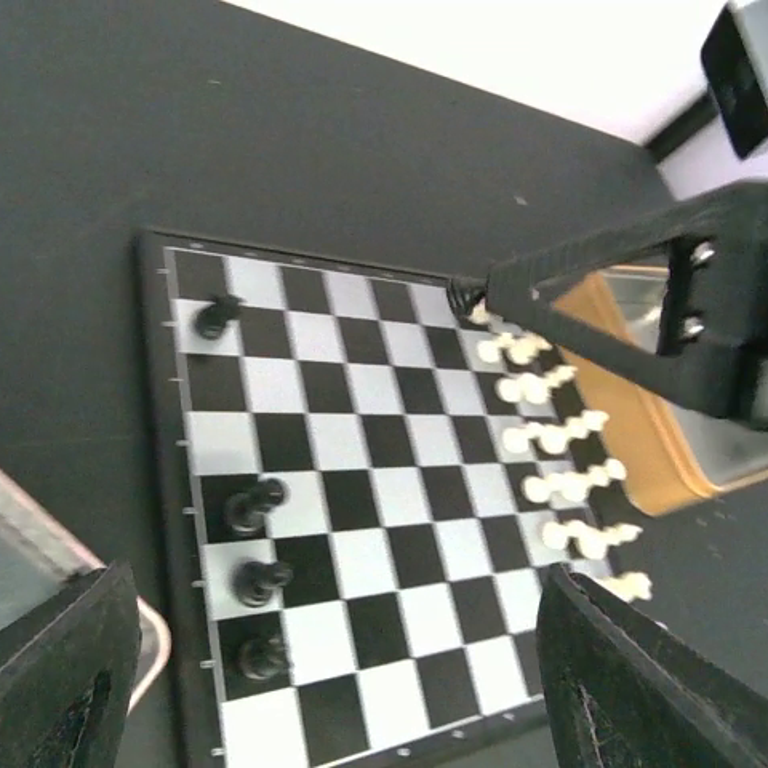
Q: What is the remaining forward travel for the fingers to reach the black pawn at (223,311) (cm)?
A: Close to 22.0 centimetres.
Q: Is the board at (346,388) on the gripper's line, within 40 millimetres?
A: No
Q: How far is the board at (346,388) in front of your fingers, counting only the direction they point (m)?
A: About 0.244 metres, forward only.
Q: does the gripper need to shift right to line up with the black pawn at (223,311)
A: No
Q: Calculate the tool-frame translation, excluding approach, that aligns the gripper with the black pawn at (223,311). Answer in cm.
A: You'd move 5.9 centimetres left and 2.7 centimetres down.
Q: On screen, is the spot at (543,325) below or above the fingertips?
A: In the picture, the spot at (543,325) is above the fingertips.
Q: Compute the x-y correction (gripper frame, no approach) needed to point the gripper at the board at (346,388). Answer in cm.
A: It's 0.1 centimetres right and 8.0 centimetres down in the gripper's frame.
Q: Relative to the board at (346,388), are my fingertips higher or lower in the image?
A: In the image, the fingertips appear lower than the board at (346,388).
